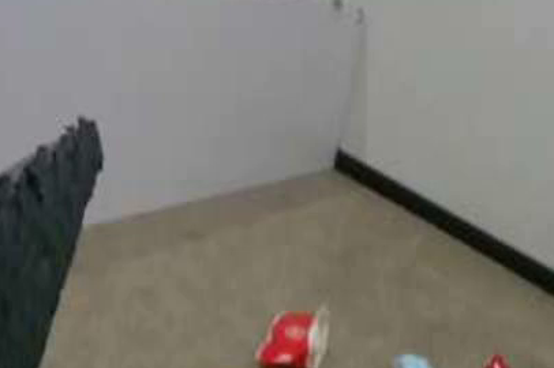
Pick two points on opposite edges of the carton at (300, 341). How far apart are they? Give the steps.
True span ≈ 10.6 cm
Opposite edges: (263, 339), (326, 343)
Span in the image = √((326 − 263)² + (343 − 339)²) = 63 px
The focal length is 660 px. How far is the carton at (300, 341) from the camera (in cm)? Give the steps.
Depth = focal length × true span ÷ span in the image = 660 × 10.6 ÷ 63 = 111.0 cm
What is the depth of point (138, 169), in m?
1.369
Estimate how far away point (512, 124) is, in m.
1.804
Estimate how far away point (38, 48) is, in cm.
111.0
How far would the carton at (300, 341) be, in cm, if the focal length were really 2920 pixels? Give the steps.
Depth = focal length × true span ÷ span in the image = 2920 × 10.6 ÷ 63 = 491.3 cm
